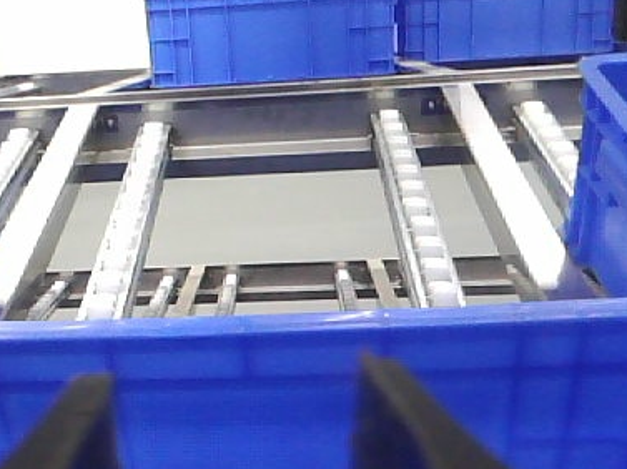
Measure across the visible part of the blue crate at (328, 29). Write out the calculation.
Real span ≈ 38.8 cm
Edges: (149, 42), (392, 24)
Span in the image = √((392 - 149)² + (42 - 24)²) = 244 px
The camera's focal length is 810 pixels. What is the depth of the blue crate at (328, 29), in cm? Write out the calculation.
Distance from the camera = focal length · real span / span in the image = 810 · 38.8 / 244 = 128.8 cm
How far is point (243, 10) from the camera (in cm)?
129.6
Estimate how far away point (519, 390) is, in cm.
40.6
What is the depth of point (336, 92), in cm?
99.1
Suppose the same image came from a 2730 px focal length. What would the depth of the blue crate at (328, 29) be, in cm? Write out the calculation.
Distance from the camera = focal length · real span / span in the image = 2730 · 38.8 / 244 = 434.1 cm
